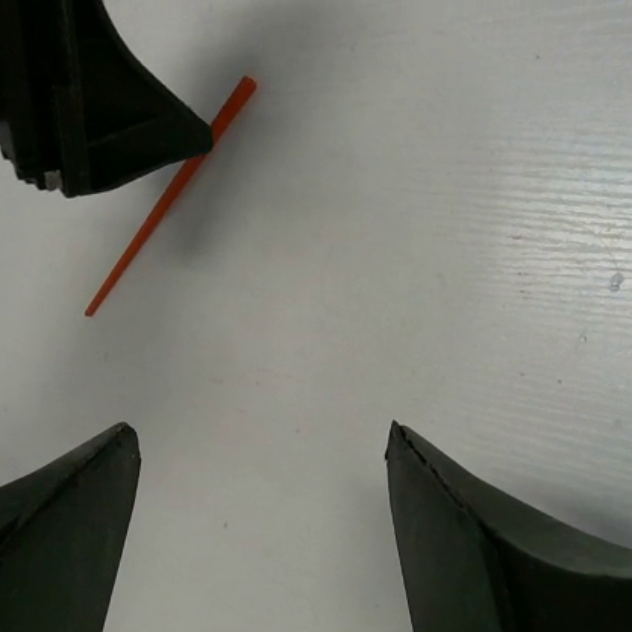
**Are the gripper fingertips closer than 4 inches to the smooth orange-red chopstick?**
No

